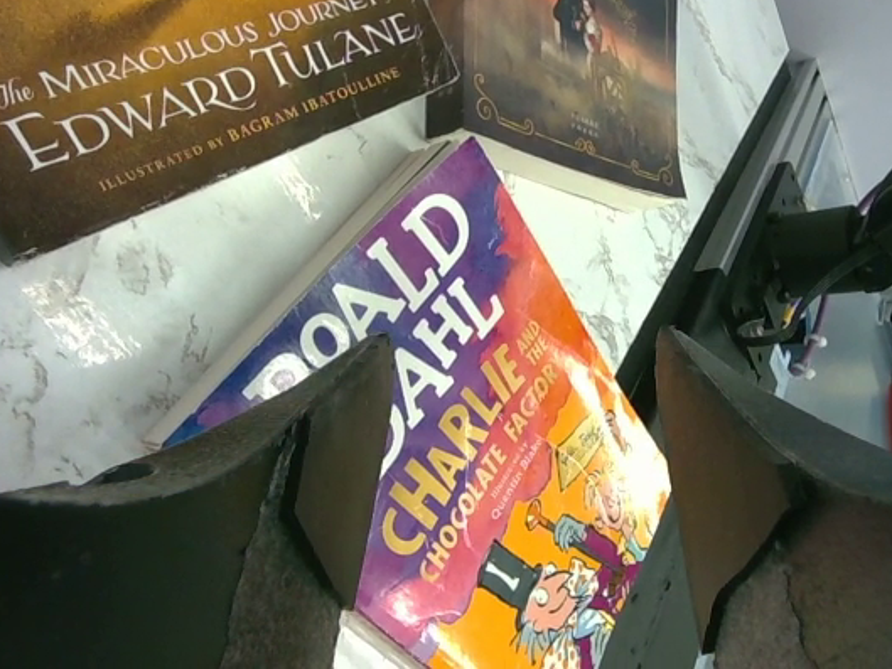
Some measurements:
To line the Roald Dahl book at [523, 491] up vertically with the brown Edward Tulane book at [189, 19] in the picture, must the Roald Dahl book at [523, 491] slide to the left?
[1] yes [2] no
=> [1] yes
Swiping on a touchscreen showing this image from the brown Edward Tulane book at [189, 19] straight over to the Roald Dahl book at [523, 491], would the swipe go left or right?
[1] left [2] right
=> [2] right
